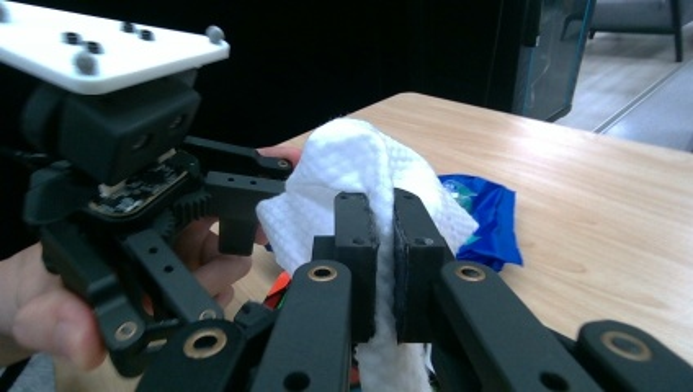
the white wipe @ 352,164 z-depth: 109 mm
the spot at 352,187 observed depth: 105 mm
range to the spot at 507,164: 417 mm
depth at the spot at 388,209: 96 mm
the white wipe @ 352,164 distance from the spot at 89,98: 83 mm
